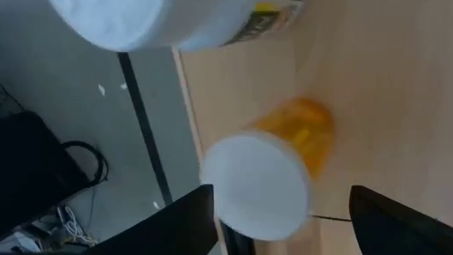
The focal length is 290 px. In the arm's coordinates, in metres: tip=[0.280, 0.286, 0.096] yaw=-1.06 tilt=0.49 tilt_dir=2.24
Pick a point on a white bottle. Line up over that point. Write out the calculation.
White bottle: pixel (167, 11)
Going straight down, the gripper lands at: (288, 199)
Error right in the image ~ -0.019 m
Error up in the image ~ 0.064 m
Image right, in the arm's axes = (cos(yaw), sin(yaw)) = (cos(-1.06), sin(-1.06)) = (0.489, -0.872)
Image up, in the arm's axes = (-sin(yaw), cos(yaw)) = (0.872, 0.489)
Move = error right * image right + error up * image up = -0.019 * (0.489, -0.872) + 0.064 * (0.872, 0.489) = (0.047, 0.048) m
Target = tip + move = (0.280, 0.286) + (0.047, 0.048) = (0.327, 0.334) m
Length of the move = sqrt(0.047**2 + 0.048**2) = 0.067 m
Already lined up (within 0.02 m)? 0.067 >= 0.02, so no
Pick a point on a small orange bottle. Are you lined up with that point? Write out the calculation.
Small orange bottle: pixel (273, 168)
Going straight down, the gripper lands at: (288, 199)
Error right in the image ~ -0.002 m
Error up in the image ~ 0.016 m
Image right, in the arm's axes = (cos(yaw), sin(yaw)) = (cos(-1.06), sin(-1.06)) = (0.489, -0.872)
Image up, in the arm's axes = (-sin(yaw), cos(yaw)) = (0.872, 0.489)
Move = error right * image right + error up * image up = -0.002 * (0.489, -0.872) + 0.016 * (0.872, 0.489) = (0.013, 0.010) m
Target = tip + move = (0.280, 0.286) + (0.013, 0.010) = (0.293, 0.296) m
Length of the move = sqrt(0.013**2 + 0.010**2) = 0.016 m
Lined up (within 0.02 m)? 0.016 < 0.02, so yes
